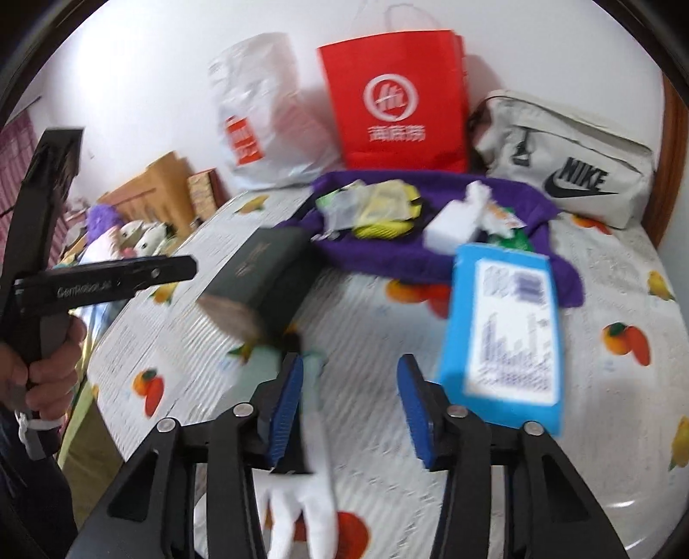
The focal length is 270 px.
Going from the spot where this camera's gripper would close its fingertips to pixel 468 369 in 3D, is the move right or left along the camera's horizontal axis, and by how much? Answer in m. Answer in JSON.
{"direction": "right", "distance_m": 0.070}

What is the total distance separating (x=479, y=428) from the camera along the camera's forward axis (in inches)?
2.56

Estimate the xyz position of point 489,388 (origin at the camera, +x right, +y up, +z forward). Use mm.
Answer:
(82, -56, 133)

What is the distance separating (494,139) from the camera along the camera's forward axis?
1.096ft

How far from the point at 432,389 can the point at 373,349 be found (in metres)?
0.15

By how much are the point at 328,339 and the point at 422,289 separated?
10.8 centimetres

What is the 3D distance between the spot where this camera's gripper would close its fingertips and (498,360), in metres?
0.09

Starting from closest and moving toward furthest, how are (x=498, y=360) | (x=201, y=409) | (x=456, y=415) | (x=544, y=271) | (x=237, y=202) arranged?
(x=456, y=415) < (x=498, y=360) < (x=544, y=271) < (x=201, y=409) < (x=237, y=202)

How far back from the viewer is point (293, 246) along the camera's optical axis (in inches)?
10.16

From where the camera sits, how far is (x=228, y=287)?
0.756ft

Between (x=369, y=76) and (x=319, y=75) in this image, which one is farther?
(x=319, y=75)

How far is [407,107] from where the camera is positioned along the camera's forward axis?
0.34 metres

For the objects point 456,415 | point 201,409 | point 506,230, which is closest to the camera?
point 456,415

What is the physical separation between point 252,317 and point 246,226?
0.909 ft

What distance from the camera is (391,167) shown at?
1.441 ft

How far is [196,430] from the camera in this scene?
6.7 cm

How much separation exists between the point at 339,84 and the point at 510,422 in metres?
0.50

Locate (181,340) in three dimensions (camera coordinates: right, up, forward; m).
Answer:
(-0.209, -0.060, 0.278)

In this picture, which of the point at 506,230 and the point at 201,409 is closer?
the point at 201,409

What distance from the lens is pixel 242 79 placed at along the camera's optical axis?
0.32 m

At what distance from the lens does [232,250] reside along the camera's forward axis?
394mm

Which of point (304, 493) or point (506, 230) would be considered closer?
point (304, 493)

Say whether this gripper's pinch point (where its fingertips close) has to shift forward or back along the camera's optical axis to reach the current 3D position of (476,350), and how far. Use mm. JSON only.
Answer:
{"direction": "forward", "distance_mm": 21}

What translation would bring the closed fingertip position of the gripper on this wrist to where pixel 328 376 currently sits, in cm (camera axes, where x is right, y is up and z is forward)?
(-2.0, -3.7, 9.3)

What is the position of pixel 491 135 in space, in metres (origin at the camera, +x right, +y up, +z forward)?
(0.232, 0.259, 0.336)

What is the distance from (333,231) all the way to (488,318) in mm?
211

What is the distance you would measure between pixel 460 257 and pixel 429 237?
0.08m
